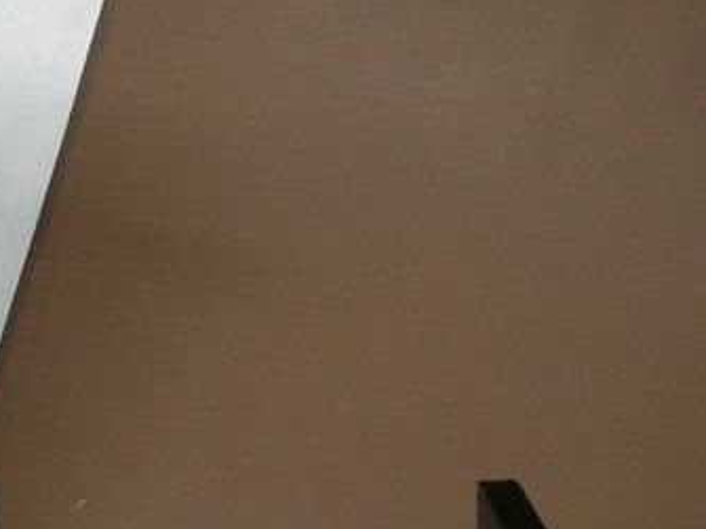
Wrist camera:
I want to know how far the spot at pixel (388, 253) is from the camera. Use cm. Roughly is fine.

60 centimeters.

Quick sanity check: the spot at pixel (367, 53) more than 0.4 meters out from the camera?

Yep.

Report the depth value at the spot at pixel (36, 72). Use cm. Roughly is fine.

54 centimeters.

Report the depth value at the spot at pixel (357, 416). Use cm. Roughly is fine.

63 centimeters.

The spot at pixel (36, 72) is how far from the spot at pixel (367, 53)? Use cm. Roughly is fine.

23 centimeters.

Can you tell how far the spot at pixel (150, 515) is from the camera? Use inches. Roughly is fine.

25 inches.

